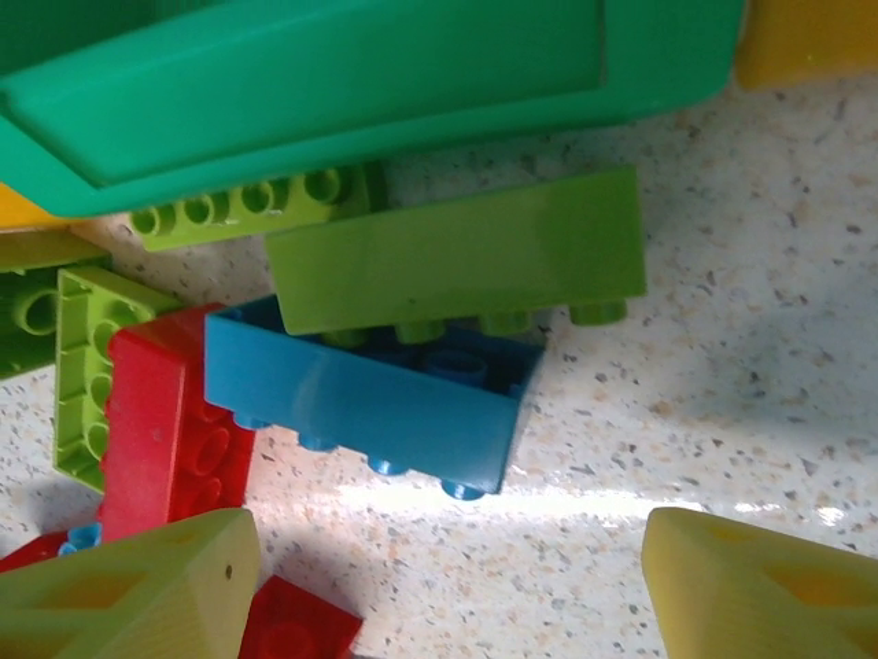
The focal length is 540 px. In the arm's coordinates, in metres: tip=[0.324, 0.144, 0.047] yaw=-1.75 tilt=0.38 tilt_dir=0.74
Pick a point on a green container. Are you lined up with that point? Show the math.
Green container: pixel (343, 83)
Where the gripper would land: (463, 506)
Gap right in the image ≈ -0.013 m
Gap up in the image ≈ 0.073 m
Image right, in the arm's axes = (cos(yaw), sin(yaw)) = (cos(-1.75), sin(-1.75)) = (-0.178, -0.984)
Image up, in the arm's axes = (-sin(yaw), cos(yaw)) = (0.984, -0.178)
Move = gap right × image right + gap up × image up = -0.013 × (-0.178, -0.984) + 0.073 × (0.984, -0.178) = (0.074, 0.000) m
Target = tip + move = (0.324, 0.144) + (0.074, 0.000) = (0.398, 0.144) m
Distance to move = √(0.074² + 0.000²) = 0.074 m
Lined up (within 0.02 m)? 0.074 ≥ 0.02, so no
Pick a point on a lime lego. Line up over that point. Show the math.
Lime lego: pixel (460, 254)
Where the gripper would land: (463, 506)
Gap right in the image ≈ 0.000 m
Gap up in the image ≈ 0.048 m
Image right, in the arm's axes = (cos(yaw), sin(yaw)) = (cos(-1.75), sin(-1.75)) = (-0.178, -0.984)
Image up, in the arm's axes = (-sin(yaw), cos(yaw)) = (0.984, -0.178)
Move = gap right × image right + gap up × image up = 0.000 × (-0.178, -0.984) + 0.048 × (0.984, -0.178) = (0.047, -0.009) m
Target = tip + move = (0.324, 0.144) + (0.047, -0.009) = (0.371, 0.135) m
Distance to move = √(0.047² + (-0.009)²) = 0.048 m
Lined up before moving (within 0.02 m)? 0.048 ≥ 0.02, so no
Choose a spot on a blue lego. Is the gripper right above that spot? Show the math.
Blue lego: pixel (371, 391)
Where the gripper would land: (463, 506)
Gap right in the image ≈ -0.016 m
Gap up in the image ≈ 0.023 m
Image right, in the arm's axes = (cos(yaw), sin(yaw)) = (cos(-1.75), sin(-1.75)) = (-0.178, -0.984)
Image up, in the arm's axes = (-sin(yaw), cos(yaw)) = (0.984, -0.178)
Move = gap right × image right + gap up × image up = -0.016 × (-0.178, -0.984) + 0.023 × (0.984, -0.178) = (0.025, 0.012) m
Target = tip + move = (0.324, 0.144) + (0.025, 0.012) = (0.349, 0.156) m
Distance to move = √(0.025² + 0.012²) = 0.028 m
Lined up (within 0.02 m)? 0.028 ≥ 0.02, so no
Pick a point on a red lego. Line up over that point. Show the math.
Red lego: pixel (165, 426)
Where the gripper would land: (463, 506)
Gap right in the image ≈ -0.066 m
Gap up in the image ≈ 0.010 m
Image right, in the arm's axes = (cos(yaw), sin(yaw)) = (cos(-1.75), sin(-1.75)) = (-0.178, -0.984)
Image up, in the arm's axes = (-sin(yaw), cos(yaw)) = (0.984, -0.178)
Move = gap right × image right + gap up × image up = -0.066 × (-0.178, -0.984) + 0.010 × (0.984, -0.178) = (0.022, 0.063) m
Target = tip + move = (0.324, 0.144) + (0.022, 0.063) = (0.346, 0.207) m
Distance to move = √(0.022² + 0.063²) = 0.067 m
Lined up before moving (within 0.02 m)? 0.067 ≥ 0.02, so no
